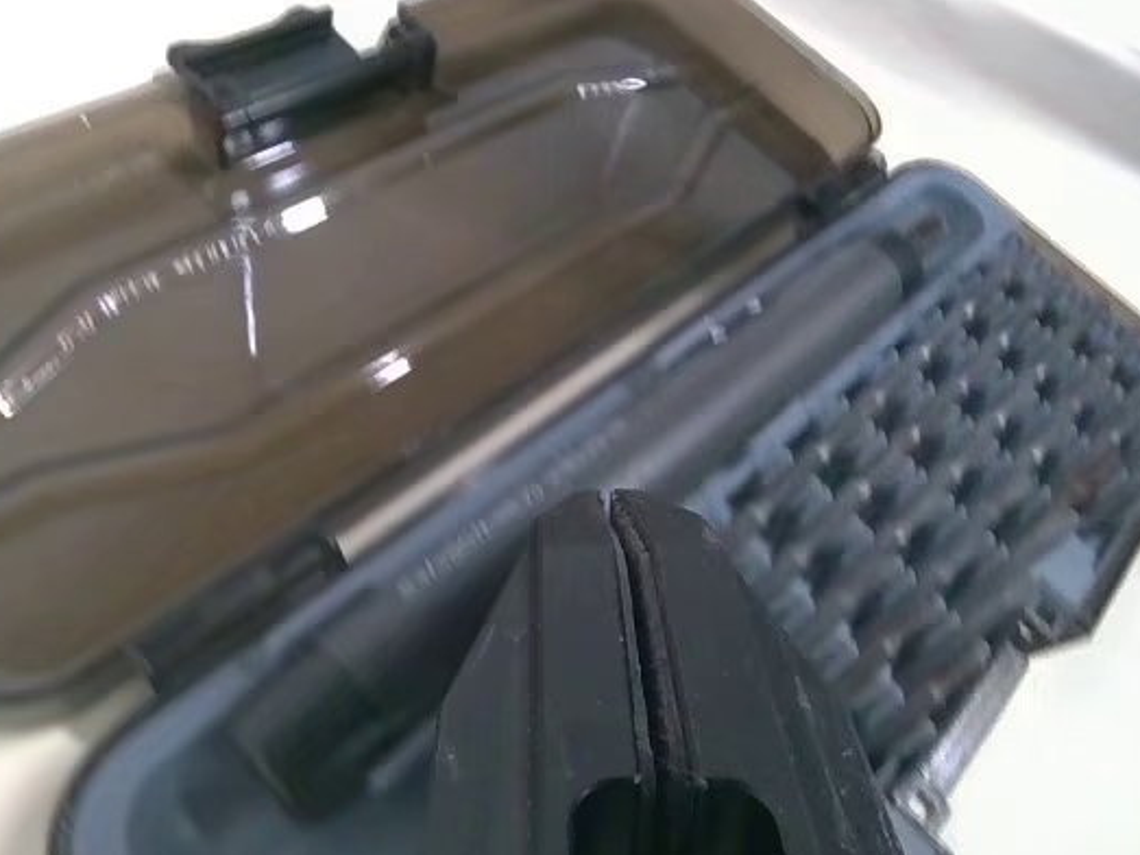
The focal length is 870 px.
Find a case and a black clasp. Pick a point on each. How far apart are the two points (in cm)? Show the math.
Case: pixel (225, 363), depth ≈ 14.3 cm
Black clasp: pixel (277, 83), depth ≈ 15.9 cm
Offset across the image ≈ 5.4 cm
Depth offset = 15.9 - 14.3 = 1.6 cm
Straight-line distance = √(offset across the image² + depth offset²) = √(5.4² + 1.6²) = 5.6 cm
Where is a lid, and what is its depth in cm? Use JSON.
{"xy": [131, 345], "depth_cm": 14.1}
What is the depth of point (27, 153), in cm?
15.0
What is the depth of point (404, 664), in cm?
10.0
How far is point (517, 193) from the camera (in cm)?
17.5
